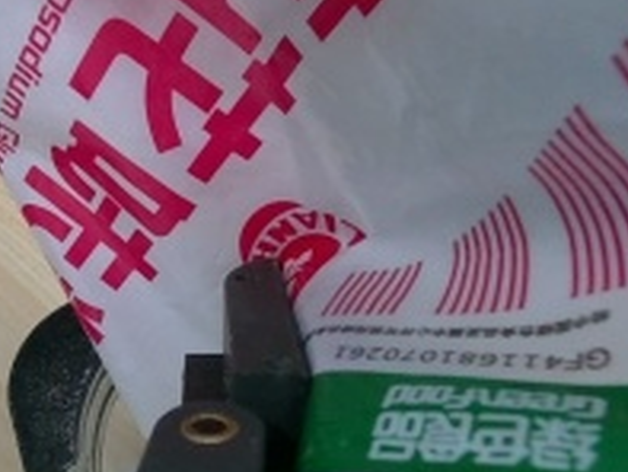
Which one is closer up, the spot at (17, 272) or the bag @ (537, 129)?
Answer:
bag @ (537, 129)
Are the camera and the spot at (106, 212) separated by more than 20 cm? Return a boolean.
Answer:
false
